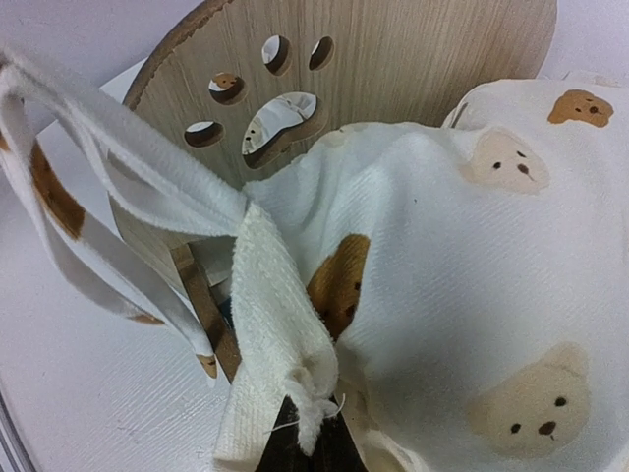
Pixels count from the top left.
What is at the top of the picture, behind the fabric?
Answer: A wooden panel with a paw-print cutout
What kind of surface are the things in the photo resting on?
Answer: They are resting on a plain white surface.
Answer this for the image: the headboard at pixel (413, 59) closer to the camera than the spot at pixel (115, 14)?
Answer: Yes
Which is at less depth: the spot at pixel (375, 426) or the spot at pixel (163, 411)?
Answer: The spot at pixel (375, 426)
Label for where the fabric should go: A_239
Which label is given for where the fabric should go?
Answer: The fabric should go to A_239.
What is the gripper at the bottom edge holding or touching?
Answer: A piece of cream-white fabric
